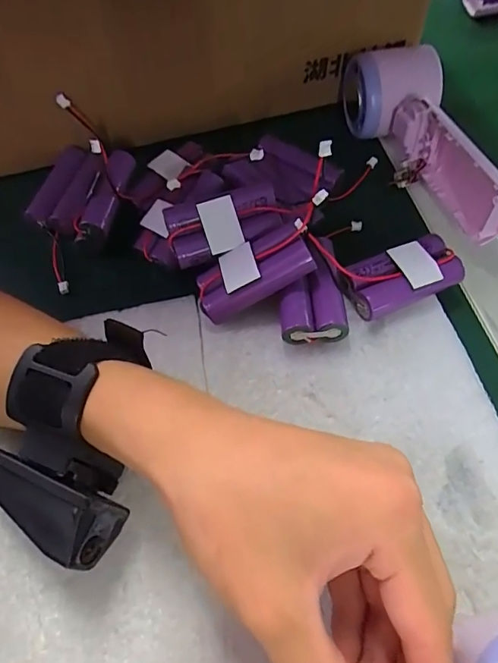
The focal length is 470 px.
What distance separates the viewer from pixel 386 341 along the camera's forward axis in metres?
0.266

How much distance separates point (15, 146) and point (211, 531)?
1.006 ft

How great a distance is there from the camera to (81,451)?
0.197 m

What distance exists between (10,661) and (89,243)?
0.222 metres

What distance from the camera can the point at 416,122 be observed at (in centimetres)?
31.5

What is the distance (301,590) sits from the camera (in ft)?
0.464

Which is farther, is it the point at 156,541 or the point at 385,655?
the point at 156,541

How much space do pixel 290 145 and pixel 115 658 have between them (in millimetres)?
313

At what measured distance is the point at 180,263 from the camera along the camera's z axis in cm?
27.9

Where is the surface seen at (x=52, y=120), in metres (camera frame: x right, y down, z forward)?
(-0.136, -0.146, 0.324)

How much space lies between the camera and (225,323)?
0.887 ft

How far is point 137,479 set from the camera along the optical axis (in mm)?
234

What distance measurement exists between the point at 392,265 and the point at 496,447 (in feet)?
0.364

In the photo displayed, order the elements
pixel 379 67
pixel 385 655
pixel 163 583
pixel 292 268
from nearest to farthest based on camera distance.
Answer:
1. pixel 385 655
2. pixel 163 583
3. pixel 292 268
4. pixel 379 67

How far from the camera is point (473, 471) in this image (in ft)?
0.761

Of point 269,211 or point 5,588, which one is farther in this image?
point 269,211

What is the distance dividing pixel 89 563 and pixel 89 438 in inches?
2.06

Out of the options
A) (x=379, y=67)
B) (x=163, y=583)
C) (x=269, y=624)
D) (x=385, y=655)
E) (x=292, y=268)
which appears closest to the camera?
(x=269, y=624)

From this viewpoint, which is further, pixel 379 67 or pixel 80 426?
pixel 379 67

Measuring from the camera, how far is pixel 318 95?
37.3cm

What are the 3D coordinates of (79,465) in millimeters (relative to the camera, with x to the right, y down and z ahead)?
(-72, 57, 199)

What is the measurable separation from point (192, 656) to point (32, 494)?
9.6 centimetres

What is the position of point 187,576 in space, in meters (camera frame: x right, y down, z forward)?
(-0.028, 0.111, 0.213)
